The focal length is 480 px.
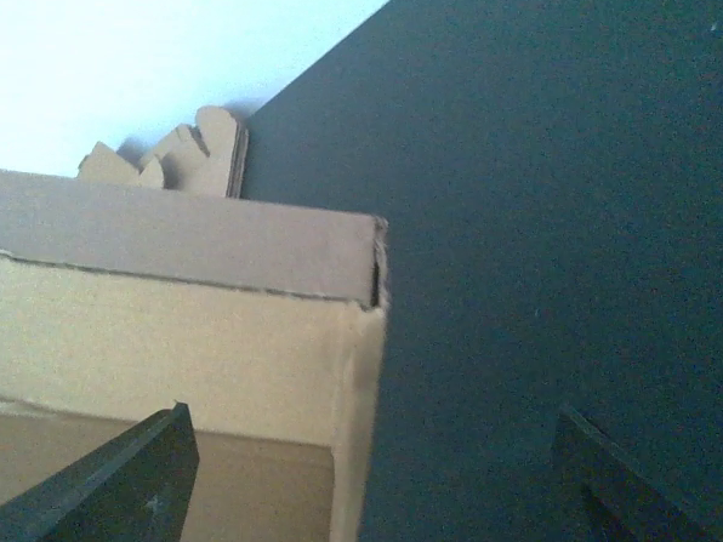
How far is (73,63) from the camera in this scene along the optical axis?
1.683 ft

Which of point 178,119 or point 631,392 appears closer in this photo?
point 631,392

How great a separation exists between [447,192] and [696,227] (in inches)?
5.00

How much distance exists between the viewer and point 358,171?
344mm

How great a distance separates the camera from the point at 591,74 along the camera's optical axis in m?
0.24

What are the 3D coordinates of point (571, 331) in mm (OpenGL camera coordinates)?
(85, -24, -190)

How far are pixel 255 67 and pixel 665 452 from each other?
1.693 feet

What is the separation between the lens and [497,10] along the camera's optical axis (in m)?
0.32

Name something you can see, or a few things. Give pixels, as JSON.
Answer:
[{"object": "box", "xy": [221, 329]}]

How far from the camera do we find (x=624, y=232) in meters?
0.19

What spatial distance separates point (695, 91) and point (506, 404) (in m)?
0.16

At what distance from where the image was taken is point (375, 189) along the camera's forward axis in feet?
1.05

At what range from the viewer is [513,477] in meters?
0.18

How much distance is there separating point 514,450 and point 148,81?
54.2 cm

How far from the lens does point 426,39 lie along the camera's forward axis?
36.8 cm

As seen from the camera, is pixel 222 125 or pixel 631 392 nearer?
pixel 631 392

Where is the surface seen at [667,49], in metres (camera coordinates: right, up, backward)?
(0.144, 0.105, -0.221)

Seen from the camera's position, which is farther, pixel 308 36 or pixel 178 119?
pixel 178 119
